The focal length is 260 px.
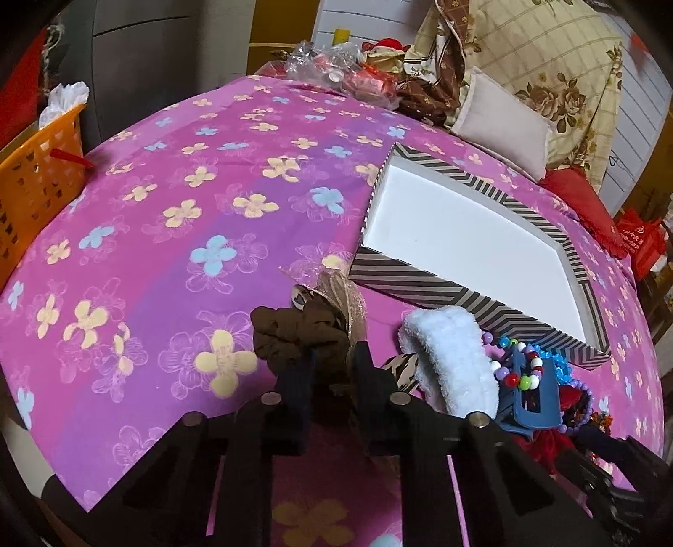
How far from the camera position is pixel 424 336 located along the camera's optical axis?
0.457 feet

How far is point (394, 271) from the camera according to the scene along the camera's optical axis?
6.78 inches

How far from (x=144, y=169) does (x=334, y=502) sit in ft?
1.296

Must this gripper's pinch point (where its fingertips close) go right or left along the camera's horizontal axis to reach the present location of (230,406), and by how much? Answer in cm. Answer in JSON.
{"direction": "left", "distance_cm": 6.0}

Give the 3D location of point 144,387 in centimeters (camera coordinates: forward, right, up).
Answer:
(11.7, -11.9, -6.5)

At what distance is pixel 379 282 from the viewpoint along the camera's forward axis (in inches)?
7.35

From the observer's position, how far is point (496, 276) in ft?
0.780

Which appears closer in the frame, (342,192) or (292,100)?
(342,192)

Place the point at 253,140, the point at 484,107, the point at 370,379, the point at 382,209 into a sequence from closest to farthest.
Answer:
1. the point at 370,379
2. the point at 382,209
3. the point at 253,140
4. the point at 484,107

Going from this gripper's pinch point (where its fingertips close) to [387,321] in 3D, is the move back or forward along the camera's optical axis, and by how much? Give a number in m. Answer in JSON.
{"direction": "forward", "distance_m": 0.052}

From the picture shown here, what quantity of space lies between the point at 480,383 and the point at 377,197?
205 mm

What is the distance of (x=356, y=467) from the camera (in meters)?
0.119

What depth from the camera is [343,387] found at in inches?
4.66

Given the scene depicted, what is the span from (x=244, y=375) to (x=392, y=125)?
558 millimetres

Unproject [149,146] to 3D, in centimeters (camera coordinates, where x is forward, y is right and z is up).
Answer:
(28.5, -29.5, 21.4)

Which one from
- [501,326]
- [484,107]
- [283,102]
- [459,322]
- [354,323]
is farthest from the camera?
[484,107]

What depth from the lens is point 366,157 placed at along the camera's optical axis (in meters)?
0.339

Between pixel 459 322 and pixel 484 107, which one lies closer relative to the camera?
pixel 459 322

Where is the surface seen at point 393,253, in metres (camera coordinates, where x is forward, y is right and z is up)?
(0.224, 0.050, 0.026)

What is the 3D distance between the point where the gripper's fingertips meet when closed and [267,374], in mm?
48

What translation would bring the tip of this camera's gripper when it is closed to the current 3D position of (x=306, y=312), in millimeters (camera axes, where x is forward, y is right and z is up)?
(0, -15, 20)

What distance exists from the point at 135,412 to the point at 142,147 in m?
0.394

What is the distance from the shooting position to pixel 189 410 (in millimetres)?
119

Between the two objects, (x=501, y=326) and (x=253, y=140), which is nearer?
(x=501, y=326)

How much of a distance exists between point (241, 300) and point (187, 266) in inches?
2.20

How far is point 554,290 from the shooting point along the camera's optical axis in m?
0.254

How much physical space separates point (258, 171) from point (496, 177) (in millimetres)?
457
